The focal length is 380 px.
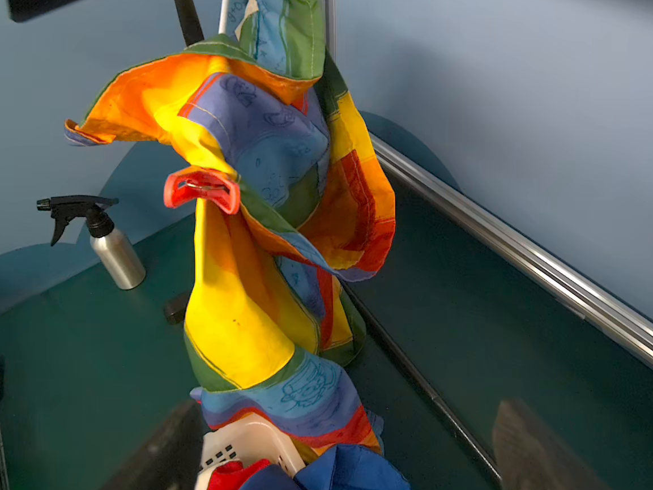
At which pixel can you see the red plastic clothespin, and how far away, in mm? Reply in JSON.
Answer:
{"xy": [201, 192], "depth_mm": 184}

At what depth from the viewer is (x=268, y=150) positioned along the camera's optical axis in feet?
0.866

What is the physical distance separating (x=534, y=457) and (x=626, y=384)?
60.6cm

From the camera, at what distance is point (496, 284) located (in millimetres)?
644

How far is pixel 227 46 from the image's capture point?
0.217m

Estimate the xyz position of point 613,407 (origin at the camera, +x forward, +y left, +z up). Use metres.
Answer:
(0.519, -0.387, -0.202)

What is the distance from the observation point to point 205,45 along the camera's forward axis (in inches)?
8.46

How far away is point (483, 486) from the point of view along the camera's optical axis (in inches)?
18.60

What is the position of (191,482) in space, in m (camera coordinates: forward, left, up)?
(0.098, 0.033, -0.053)

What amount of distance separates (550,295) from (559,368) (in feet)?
0.390

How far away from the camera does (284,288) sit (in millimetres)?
293

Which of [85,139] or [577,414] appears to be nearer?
[85,139]

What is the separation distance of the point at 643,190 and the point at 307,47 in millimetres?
450

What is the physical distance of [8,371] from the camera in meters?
0.580

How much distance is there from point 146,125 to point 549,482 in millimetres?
232

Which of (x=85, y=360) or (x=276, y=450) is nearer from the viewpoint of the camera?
(x=276, y=450)

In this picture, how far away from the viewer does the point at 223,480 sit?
1.296ft

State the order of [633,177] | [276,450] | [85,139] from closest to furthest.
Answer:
1. [85,139]
2. [276,450]
3. [633,177]
